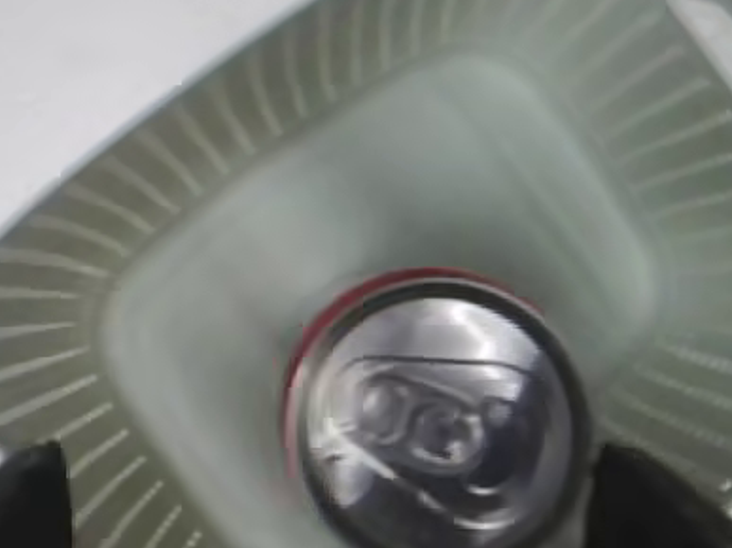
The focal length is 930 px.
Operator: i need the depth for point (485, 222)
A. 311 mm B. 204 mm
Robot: A
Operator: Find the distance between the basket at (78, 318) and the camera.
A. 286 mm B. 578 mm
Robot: A
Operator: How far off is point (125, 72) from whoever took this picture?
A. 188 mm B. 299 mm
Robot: B
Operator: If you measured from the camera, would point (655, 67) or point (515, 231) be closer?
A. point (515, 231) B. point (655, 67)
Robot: B
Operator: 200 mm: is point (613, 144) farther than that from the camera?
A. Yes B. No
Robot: A
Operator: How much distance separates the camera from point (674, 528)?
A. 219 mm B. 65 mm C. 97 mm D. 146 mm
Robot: C
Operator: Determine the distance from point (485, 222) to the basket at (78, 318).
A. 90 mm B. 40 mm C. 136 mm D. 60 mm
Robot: C
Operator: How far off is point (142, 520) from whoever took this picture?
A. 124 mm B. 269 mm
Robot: B
